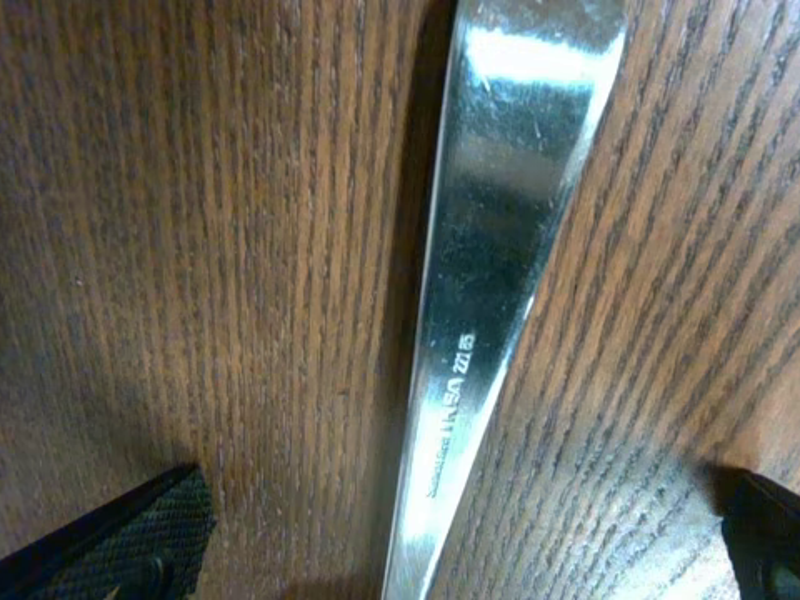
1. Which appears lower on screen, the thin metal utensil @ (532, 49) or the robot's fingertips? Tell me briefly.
In the frame, the robot's fingertips appear lower than the thin metal utensil @ (532, 49).
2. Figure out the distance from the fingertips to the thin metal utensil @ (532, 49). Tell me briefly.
The distance from the fingertips to the thin metal utensil @ (532, 49) is 2.8 inches.
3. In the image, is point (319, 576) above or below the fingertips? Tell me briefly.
Point (319, 576) appears below the fingertips in the image.
